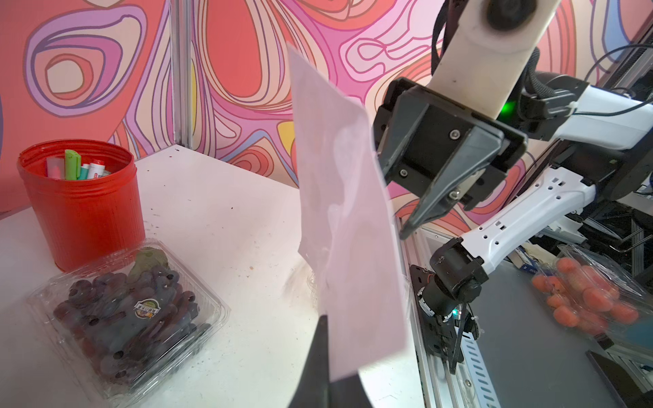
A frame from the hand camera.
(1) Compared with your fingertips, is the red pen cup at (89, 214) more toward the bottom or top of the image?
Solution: Top.
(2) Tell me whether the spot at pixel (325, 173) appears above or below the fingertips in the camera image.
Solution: Above.
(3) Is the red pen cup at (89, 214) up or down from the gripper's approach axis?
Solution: down
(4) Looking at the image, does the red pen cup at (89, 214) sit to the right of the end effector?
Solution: Nope.
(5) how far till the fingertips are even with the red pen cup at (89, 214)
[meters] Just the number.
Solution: 0.193
